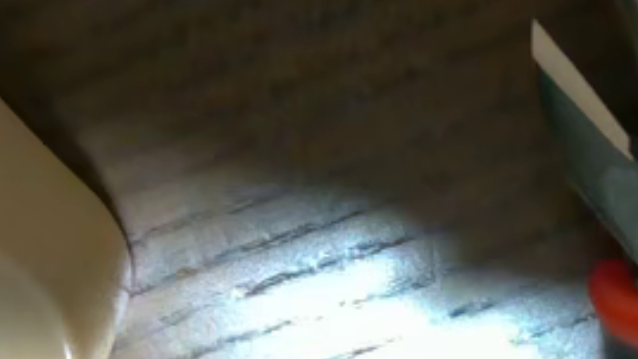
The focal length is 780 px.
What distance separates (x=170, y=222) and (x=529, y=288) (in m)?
0.039

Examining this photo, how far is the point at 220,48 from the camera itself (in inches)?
2.93

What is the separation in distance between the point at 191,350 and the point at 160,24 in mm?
37

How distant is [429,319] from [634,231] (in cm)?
2.7

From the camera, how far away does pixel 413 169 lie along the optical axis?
7.7 centimetres

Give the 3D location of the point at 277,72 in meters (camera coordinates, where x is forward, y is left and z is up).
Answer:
(0.075, 0.004, 0.010)

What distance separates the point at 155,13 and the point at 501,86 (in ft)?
0.106

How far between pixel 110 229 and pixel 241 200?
0.044 ft

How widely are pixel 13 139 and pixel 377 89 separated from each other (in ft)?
0.111

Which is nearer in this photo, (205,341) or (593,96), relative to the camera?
(593,96)

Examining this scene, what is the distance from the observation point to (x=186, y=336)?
8.9 cm

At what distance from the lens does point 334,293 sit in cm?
8.5

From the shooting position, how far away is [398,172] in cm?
7.8

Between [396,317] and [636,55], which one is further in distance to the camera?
[396,317]

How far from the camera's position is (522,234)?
7.9 cm

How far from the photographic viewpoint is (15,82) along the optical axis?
0.257 ft

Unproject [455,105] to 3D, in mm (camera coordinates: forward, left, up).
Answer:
(74, -13, 7)

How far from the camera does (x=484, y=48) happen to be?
7.1cm

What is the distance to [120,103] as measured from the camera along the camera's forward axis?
0.078 metres

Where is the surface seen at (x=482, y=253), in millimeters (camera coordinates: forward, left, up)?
(81, -17, -8)
